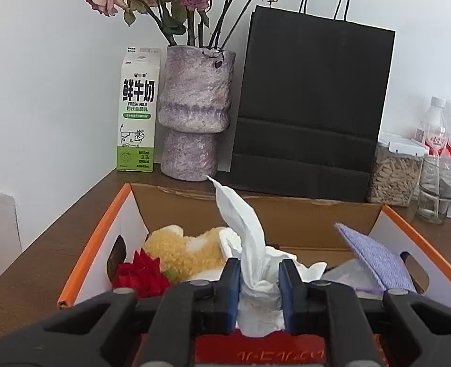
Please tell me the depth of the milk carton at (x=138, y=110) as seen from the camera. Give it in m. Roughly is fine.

0.63 m

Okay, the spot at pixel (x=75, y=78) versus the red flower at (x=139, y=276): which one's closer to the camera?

The red flower at (x=139, y=276)

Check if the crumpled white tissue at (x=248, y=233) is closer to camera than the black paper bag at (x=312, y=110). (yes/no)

Yes

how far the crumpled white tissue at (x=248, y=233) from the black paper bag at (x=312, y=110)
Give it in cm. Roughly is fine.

48 cm

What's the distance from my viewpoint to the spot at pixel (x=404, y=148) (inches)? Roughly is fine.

23 in

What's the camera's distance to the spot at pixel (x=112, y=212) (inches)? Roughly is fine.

13 in

